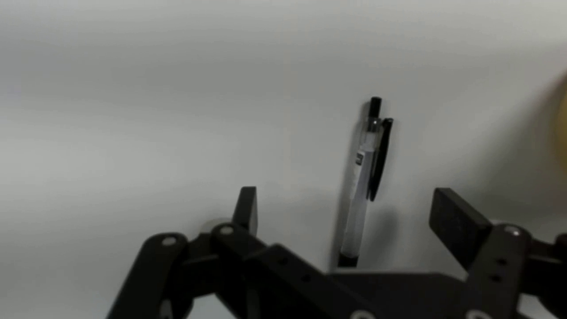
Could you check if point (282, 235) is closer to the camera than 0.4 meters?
yes
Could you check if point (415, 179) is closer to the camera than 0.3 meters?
yes
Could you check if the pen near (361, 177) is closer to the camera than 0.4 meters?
yes
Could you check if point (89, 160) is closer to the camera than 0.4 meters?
yes
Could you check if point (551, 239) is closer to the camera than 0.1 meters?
no
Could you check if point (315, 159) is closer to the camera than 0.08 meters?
no
